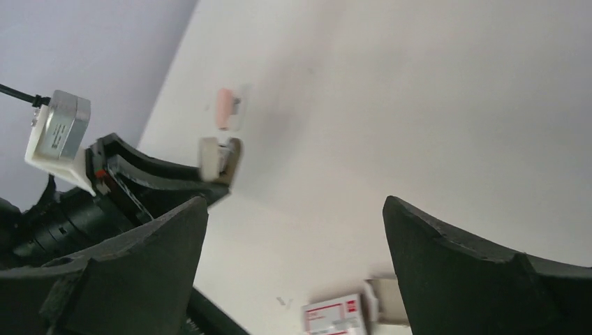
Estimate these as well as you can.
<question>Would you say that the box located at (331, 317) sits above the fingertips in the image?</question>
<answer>no</answer>
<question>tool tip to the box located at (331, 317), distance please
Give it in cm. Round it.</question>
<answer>19 centimetres</answer>
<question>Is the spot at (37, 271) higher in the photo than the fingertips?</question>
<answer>no</answer>
